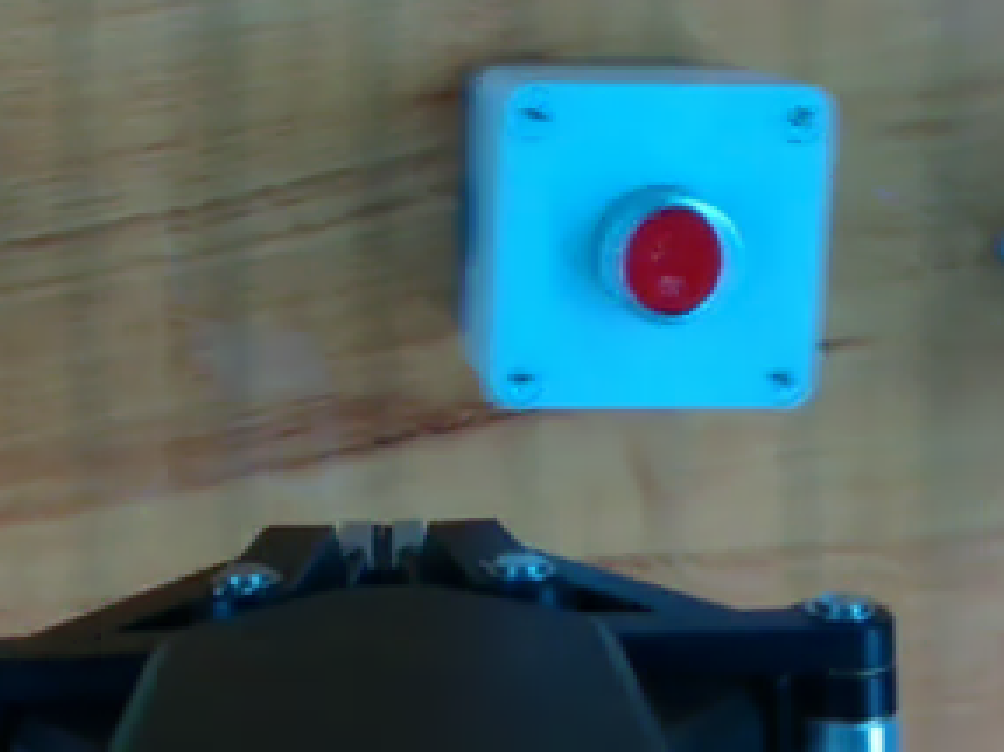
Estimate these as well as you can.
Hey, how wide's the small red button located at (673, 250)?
2.2 centimeters
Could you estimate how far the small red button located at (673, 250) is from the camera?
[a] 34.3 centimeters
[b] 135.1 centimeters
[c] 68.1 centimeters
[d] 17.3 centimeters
[a] 34.3 centimeters
